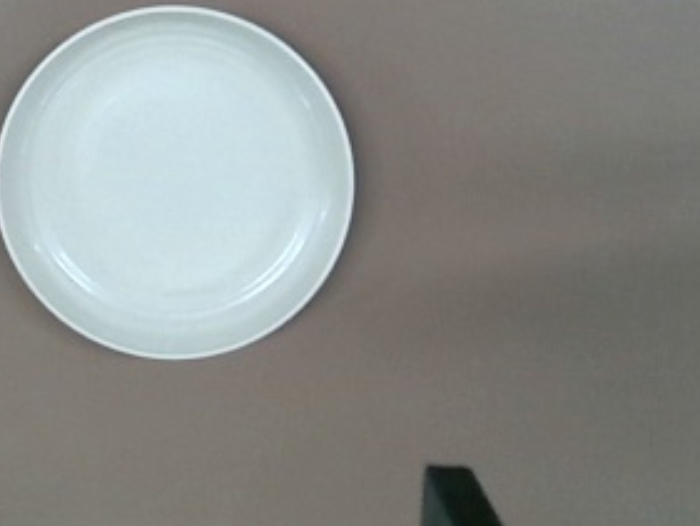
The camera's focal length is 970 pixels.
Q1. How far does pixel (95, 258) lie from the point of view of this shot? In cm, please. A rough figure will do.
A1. 54 centimeters

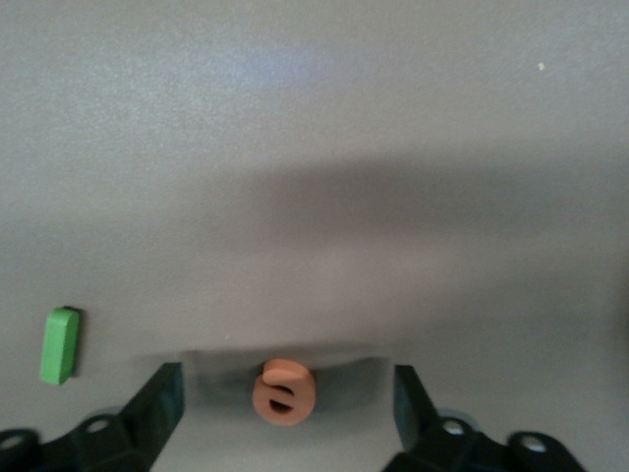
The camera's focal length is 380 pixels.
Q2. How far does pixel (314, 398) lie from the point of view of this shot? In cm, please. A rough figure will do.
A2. 15 centimeters

